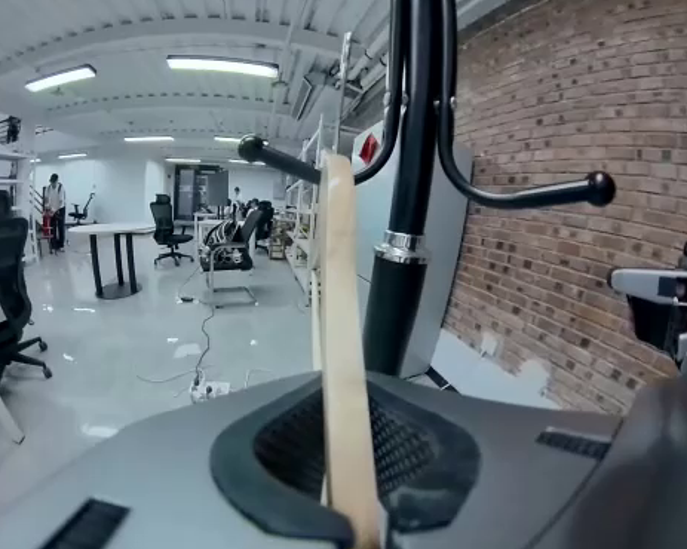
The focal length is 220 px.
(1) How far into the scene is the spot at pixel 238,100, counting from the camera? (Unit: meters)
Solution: ~2.96m
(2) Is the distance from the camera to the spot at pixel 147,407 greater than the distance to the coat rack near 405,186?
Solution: yes
